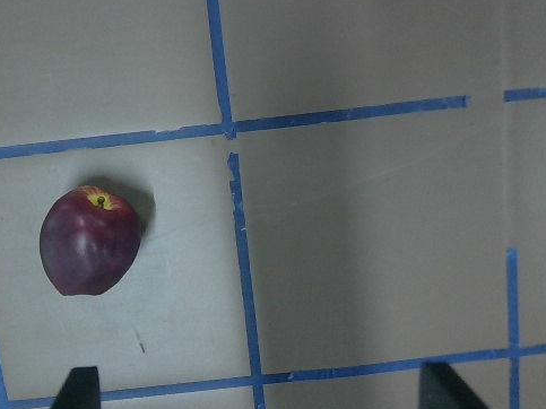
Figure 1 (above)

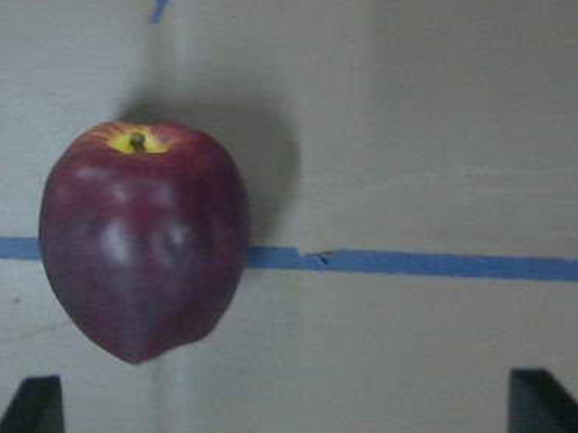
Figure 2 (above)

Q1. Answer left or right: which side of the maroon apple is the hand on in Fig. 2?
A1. right

